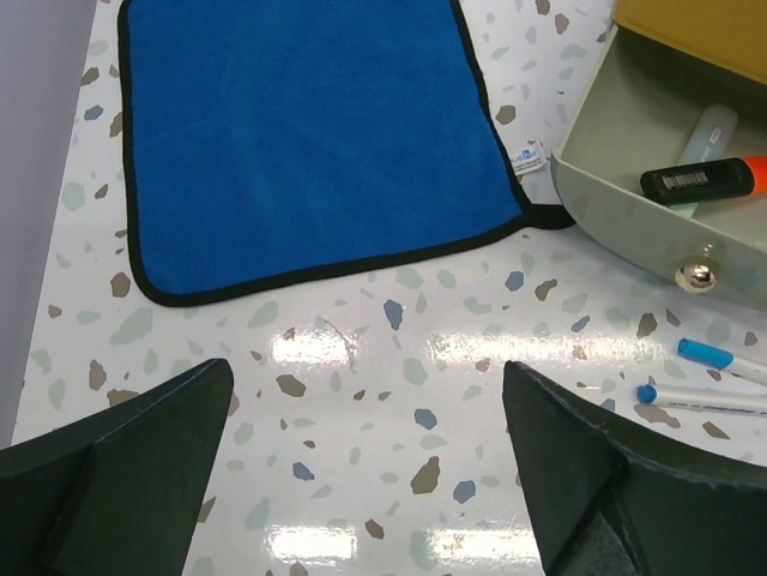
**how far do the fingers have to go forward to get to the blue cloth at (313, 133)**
9.7 inches

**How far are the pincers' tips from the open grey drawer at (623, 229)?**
8.3 inches

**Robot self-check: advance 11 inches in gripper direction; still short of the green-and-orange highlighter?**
No

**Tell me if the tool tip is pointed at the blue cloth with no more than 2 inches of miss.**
No

